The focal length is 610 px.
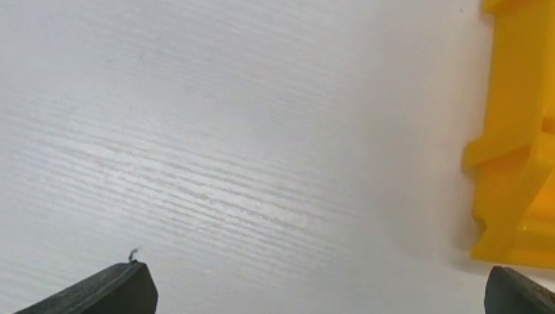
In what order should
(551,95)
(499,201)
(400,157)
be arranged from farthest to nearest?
(400,157)
(499,201)
(551,95)

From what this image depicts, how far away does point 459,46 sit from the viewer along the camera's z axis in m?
0.329

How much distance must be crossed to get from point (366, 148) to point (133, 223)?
4.72 inches

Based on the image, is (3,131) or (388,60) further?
(388,60)

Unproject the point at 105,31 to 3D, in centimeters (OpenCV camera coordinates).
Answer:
(-8.1, -5.9, 30.3)

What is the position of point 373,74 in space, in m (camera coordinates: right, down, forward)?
(0.051, -0.043, 0.318)

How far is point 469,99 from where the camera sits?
323mm

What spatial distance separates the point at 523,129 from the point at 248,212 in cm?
13.2

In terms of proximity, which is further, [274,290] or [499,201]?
[274,290]

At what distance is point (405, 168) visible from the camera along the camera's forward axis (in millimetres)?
310

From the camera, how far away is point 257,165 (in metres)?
0.300

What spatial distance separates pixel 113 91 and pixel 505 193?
7.37 inches

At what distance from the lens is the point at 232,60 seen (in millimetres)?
309

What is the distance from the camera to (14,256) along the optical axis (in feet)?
0.909

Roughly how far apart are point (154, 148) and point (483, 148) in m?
0.158

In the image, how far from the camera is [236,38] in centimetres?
31.2

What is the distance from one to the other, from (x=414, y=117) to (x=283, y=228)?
0.091m

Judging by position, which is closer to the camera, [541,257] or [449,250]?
[541,257]

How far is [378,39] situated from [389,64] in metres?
0.015

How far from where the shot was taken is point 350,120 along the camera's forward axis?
1.022ft

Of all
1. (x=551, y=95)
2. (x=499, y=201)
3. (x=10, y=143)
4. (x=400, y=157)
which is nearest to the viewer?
(x=551, y=95)

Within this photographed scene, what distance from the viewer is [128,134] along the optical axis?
0.967 ft

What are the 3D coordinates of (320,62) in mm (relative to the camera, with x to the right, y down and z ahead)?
(23, -48, 315)
